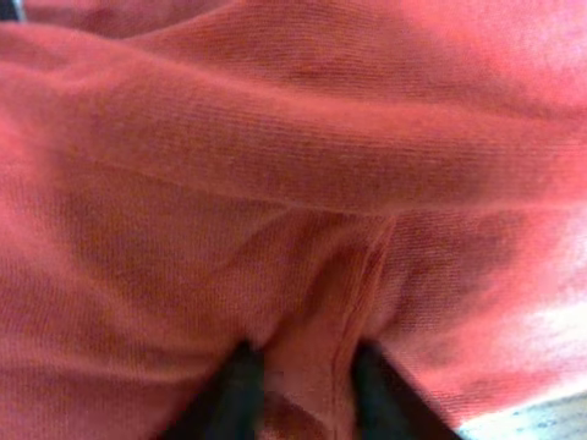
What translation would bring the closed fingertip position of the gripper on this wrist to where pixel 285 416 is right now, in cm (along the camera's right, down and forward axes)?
(-0.4, 1.5, 0.3)

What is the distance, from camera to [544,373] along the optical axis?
98 mm

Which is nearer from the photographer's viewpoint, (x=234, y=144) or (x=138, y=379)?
(x=234, y=144)

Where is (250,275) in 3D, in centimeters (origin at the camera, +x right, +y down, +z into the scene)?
(-1.0, 1.3, 9.4)

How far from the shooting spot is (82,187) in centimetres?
8.9

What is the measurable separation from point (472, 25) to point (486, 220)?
0.042 meters

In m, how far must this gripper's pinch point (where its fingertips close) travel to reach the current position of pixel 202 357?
0.025

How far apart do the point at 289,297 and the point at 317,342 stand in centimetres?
1.3

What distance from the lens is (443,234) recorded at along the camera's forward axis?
90 millimetres

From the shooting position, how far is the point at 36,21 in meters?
0.084

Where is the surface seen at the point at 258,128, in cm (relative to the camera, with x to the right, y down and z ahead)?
(-0.7, -1.8, 8.0)

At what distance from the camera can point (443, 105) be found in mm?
86

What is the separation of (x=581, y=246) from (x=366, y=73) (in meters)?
0.064

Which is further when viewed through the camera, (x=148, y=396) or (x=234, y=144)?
(x=148, y=396)

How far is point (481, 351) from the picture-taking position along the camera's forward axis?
0.097 meters

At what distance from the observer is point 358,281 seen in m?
0.092

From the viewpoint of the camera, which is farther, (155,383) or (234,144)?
(155,383)

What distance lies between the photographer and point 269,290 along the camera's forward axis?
95 mm

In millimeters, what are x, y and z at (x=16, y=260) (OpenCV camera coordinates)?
(-65, 10, 94)

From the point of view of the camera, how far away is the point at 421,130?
0.272ft

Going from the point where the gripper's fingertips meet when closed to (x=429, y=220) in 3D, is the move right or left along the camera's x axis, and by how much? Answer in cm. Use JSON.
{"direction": "right", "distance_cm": 2.9}

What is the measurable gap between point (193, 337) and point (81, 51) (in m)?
0.069

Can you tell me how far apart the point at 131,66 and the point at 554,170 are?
92mm

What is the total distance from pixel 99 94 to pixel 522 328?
0.360ft
